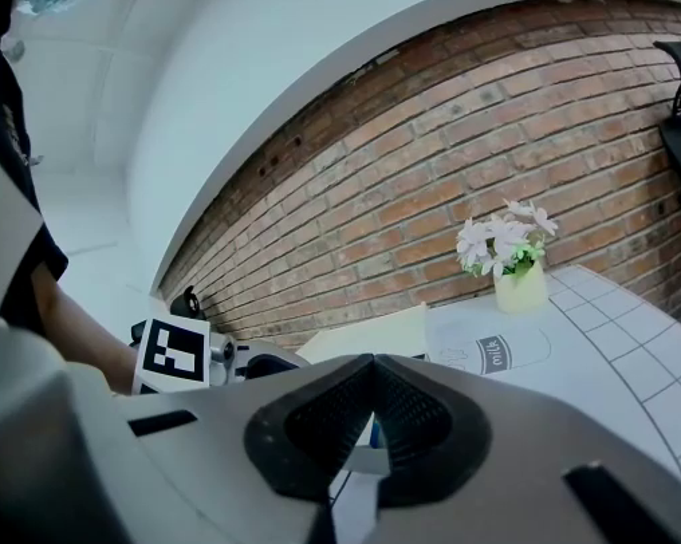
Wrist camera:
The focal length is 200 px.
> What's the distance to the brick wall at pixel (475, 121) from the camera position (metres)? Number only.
0.336
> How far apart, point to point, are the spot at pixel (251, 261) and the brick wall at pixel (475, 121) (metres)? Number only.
0.936
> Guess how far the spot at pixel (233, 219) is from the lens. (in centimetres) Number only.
87.4
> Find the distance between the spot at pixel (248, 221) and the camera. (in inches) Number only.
32.2
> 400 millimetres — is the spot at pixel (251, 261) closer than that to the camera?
no
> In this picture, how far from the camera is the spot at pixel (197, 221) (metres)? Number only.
1.083
